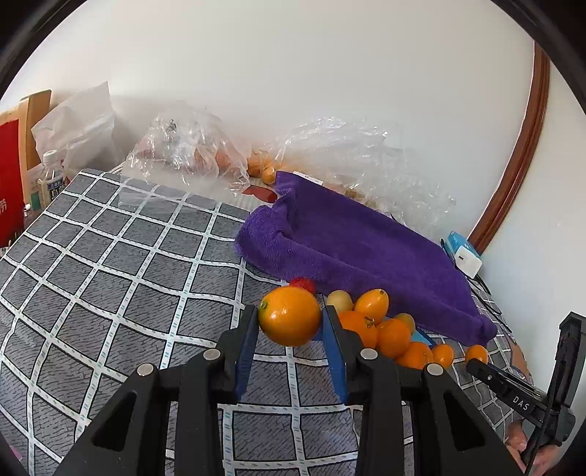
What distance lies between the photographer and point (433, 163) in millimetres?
459

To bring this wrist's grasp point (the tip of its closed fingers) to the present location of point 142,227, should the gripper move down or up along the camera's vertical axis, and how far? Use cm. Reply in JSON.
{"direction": "up", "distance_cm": 6.1}

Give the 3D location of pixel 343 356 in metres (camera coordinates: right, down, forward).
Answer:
(0.020, 0.038, 0.076)

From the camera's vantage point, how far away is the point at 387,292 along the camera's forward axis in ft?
0.683

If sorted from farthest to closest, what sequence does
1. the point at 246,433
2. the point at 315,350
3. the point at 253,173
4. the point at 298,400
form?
1. the point at 253,173
2. the point at 315,350
3. the point at 298,400
4. the point at 246,433

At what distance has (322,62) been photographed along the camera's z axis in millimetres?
332

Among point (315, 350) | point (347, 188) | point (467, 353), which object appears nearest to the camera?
point (315, 350)

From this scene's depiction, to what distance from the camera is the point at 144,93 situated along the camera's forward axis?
33.4 cm

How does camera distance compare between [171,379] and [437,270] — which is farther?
[437,270]

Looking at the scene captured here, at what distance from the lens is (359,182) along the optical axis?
43.7 cm

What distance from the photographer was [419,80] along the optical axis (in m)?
0.337

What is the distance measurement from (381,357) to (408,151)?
1.745ft

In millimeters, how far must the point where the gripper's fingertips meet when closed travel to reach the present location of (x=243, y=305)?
51

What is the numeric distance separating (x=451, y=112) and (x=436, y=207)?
26.9 centimetres

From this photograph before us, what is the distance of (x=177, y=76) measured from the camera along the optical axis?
326 mm

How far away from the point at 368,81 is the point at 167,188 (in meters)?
0.446

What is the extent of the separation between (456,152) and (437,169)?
87 millimetres

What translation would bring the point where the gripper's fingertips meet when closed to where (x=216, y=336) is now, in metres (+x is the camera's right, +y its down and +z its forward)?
(-0.049, 0.021, 0.009)

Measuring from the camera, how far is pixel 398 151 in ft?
1.443

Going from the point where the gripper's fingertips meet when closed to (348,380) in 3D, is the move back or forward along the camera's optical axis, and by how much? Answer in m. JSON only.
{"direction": "back", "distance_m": 0.063}

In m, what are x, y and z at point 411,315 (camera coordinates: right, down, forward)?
(0.137, 0.069, 0.220)

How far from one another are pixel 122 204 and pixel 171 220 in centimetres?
6.7

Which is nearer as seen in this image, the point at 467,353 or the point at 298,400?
the point at 298,400

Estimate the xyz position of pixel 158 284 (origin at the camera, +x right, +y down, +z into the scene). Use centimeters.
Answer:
(-10.2, 2.4, 15.5)

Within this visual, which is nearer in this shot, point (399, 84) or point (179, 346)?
point (179, 346)

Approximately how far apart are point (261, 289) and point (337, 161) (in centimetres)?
33.7

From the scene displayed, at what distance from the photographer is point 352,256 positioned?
285 mm
